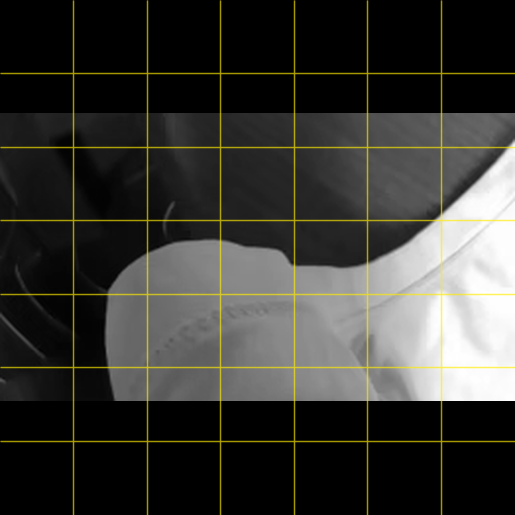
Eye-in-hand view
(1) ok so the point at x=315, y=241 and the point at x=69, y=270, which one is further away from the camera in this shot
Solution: point at x=315, y=241
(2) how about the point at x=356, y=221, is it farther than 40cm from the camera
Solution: no
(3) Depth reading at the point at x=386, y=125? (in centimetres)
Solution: 28.3
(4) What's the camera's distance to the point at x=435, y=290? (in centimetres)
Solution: 26.8
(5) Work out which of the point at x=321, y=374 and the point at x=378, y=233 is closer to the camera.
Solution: point at x=321, y=374
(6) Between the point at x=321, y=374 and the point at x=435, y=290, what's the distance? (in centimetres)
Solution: 18.1
